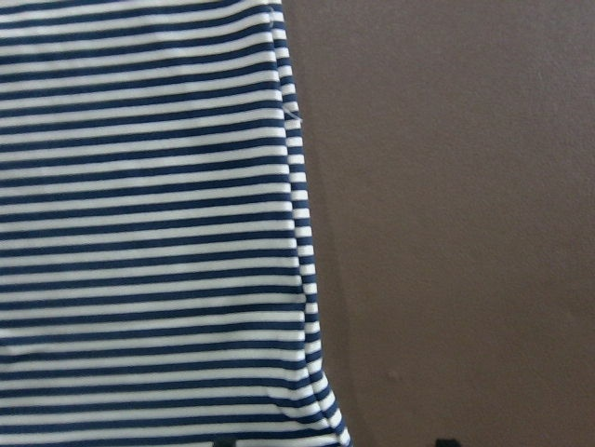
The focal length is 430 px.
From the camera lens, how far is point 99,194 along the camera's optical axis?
6.06 inches

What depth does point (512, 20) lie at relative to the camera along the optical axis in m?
0.155

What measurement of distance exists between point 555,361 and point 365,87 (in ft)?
0.389

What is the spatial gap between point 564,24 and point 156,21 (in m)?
0.148

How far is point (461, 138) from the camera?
0.155 m

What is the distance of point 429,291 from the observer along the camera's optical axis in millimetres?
153

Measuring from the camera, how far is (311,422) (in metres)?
0.144

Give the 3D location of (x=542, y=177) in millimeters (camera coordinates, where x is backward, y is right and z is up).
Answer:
(-154, 87, 16)

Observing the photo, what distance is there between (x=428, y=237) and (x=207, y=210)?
0.260ft

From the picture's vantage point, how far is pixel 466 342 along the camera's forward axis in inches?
6.01

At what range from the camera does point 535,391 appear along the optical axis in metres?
0.151

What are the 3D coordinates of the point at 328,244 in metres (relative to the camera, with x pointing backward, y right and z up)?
(-0.154, 0.011, -0.008)

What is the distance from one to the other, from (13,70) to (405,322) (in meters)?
0.169

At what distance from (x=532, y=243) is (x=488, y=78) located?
6.1cm

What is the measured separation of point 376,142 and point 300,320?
0.069 metres

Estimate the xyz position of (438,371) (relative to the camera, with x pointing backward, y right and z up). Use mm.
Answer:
(-152, 49, -53)

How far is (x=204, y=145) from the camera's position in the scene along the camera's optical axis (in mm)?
153

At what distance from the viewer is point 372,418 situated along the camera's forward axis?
0.151 m
